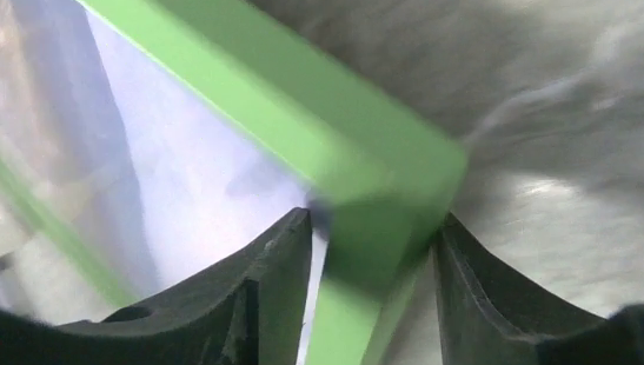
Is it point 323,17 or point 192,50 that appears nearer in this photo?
point 192,50

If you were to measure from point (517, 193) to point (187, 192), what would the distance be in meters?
0.166

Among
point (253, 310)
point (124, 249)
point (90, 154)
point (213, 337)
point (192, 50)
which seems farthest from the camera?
point (124, 249)

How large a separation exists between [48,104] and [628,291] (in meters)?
0.345

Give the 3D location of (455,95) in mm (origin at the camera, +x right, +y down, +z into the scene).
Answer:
(43, -28, 158)

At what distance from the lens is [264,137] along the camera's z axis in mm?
138

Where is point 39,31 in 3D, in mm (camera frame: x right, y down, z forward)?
(-155, -84, 299)

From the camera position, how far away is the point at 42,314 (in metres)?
0.739

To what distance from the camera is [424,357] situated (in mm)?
225

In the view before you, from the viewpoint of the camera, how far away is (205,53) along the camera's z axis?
0.141 m

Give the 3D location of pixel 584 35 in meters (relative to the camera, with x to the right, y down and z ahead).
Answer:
(0.068, -0.038, 0.123)

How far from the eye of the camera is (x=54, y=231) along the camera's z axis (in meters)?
0.513

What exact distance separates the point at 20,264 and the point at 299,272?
686 mm

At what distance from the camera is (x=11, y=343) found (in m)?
0.039

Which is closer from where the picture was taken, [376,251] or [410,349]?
[376,251]

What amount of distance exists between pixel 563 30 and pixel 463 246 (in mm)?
66

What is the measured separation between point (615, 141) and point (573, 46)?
0.093 feet

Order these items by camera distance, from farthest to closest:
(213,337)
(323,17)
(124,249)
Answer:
1. (124,249)
2. (323,17)
3. (213,337)

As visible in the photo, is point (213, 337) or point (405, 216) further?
point (405, 216)

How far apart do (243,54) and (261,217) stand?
0.092 m

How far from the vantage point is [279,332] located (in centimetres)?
10.7

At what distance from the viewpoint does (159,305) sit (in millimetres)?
84

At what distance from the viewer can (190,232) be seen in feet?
0.935
